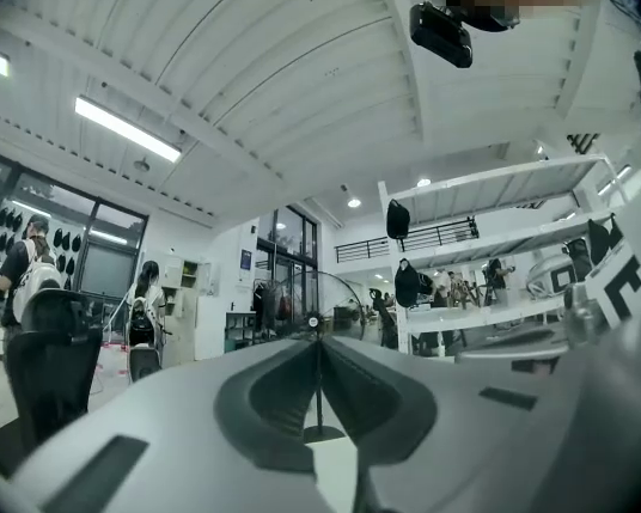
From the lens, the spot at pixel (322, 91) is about 1.24 metres away.
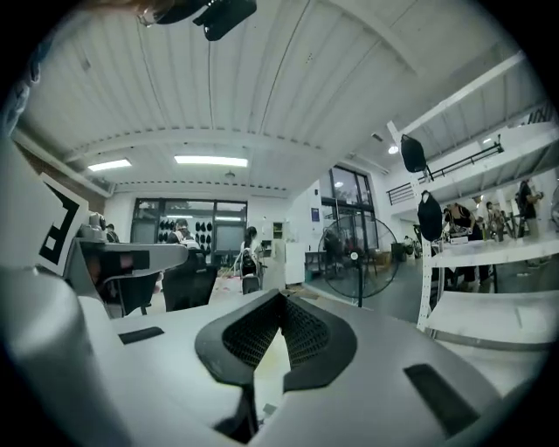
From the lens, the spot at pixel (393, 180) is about 5.42 metres away.
